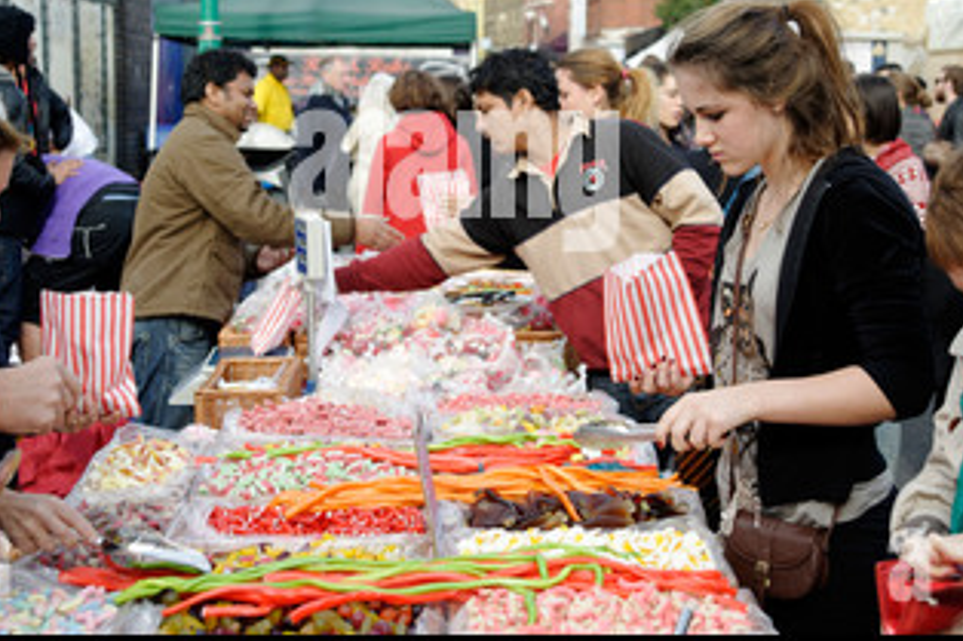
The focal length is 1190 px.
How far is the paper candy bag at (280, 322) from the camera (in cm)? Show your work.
Endpoints: (298, 281), (253, 354)
Real span ~ 30.9 cm
Apparent span = sqrt((298 - 253)**2 + (354 - 281)**2) = 86 px
Depth = focal length * real span / apparent span = 1190 * 30.9 / 86 = 427.6 cm
